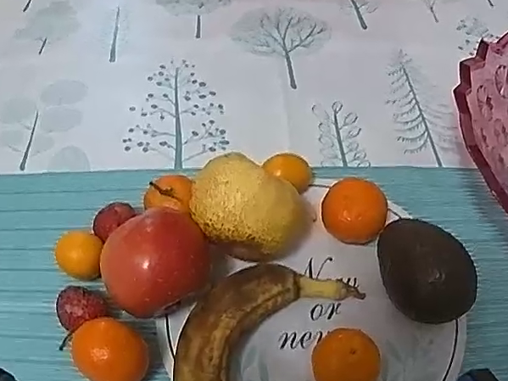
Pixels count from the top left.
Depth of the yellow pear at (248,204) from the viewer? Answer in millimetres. 297 mm from the camera.
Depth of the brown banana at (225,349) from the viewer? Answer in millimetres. 288 mm from the camera.
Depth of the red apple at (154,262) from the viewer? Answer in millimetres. 284 mm from the camera.
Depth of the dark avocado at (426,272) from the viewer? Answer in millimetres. 291 mm from the camera.
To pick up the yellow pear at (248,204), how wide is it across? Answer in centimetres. About 4.9 cm, judging by the image.
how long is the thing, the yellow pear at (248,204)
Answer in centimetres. It's 7.1 cm long.
